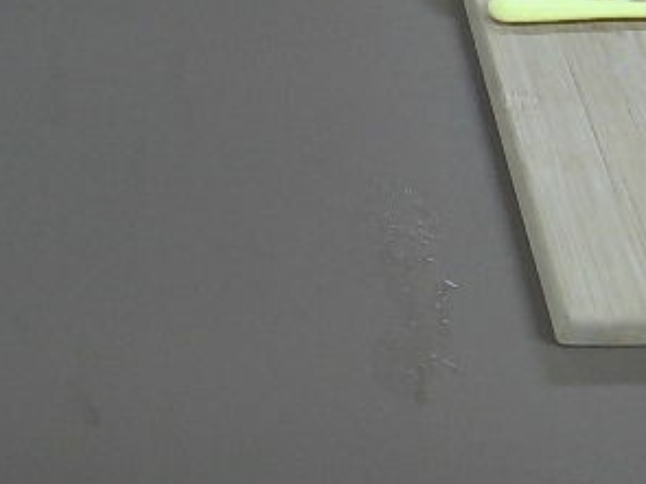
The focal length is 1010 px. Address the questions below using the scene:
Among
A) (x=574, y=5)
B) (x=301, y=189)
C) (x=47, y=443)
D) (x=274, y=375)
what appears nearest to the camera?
(x=47, y=443)

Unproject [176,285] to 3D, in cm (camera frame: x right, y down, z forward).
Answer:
(-6.3, 1.9, 43.7)

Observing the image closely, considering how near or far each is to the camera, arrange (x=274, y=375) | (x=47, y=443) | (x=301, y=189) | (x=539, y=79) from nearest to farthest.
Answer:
1. (x=47, y=443)
2. (x=274, y=375)
3. (x=301, y=189)
4. (x=539, y=79)

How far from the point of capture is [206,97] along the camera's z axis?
0.526 meters

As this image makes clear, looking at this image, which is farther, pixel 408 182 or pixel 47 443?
pixel 408 182

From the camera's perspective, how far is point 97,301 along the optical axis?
0.429 meters

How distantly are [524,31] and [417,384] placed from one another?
0.781ft

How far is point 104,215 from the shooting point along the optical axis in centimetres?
46.3

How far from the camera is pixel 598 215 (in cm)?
46.1

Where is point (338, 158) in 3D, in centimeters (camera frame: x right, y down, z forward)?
(0.8, -4.1, 50.1)

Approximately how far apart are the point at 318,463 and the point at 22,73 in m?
0.275

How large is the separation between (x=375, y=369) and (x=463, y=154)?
14.3 cm

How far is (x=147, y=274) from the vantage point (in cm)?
44.0

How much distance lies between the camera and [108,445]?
38.2 cm

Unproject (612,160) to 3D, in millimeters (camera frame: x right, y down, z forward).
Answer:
(139, -39, 488)

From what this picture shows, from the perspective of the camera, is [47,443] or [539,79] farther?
[539,79]

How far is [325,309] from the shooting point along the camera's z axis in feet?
1.425

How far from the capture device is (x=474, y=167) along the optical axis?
1.649ft

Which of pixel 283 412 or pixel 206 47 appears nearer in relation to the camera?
pixel 283 412

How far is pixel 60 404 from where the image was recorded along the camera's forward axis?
0.392 meters

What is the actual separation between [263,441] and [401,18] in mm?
295

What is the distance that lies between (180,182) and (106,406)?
12.8 cm

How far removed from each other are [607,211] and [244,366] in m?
0.182
